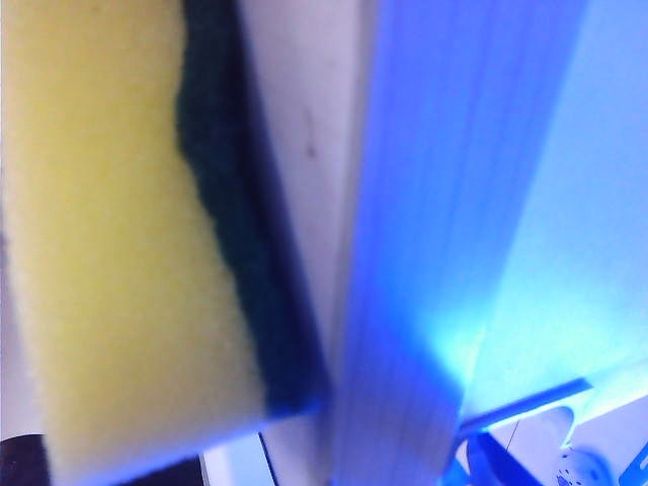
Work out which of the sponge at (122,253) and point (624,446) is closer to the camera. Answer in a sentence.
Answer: The sponge at (122,253) is closer to the camera.
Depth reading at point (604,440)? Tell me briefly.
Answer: Close to 89.3 centimeters.
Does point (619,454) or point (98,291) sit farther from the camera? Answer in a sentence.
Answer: Point (619,454) is further.
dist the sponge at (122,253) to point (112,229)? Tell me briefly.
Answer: ~0.4 centimeters
